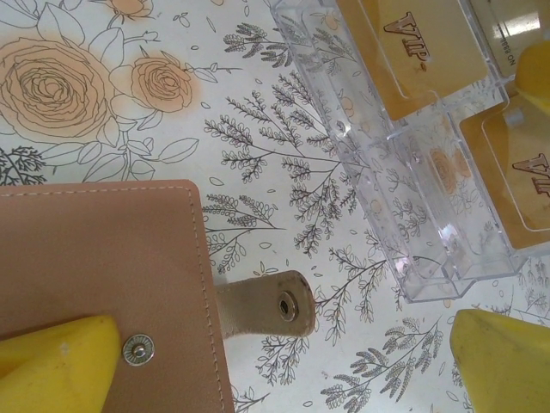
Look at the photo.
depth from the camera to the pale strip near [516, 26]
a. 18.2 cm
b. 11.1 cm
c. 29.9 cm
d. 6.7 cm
a.
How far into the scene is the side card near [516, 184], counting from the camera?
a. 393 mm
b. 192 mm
b.
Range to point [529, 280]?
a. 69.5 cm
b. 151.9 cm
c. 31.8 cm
c.
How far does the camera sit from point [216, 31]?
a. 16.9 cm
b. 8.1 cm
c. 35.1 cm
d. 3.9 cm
a.
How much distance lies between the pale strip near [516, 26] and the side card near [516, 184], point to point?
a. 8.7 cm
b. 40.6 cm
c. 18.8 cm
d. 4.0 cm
a.
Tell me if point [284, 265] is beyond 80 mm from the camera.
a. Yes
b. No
a.
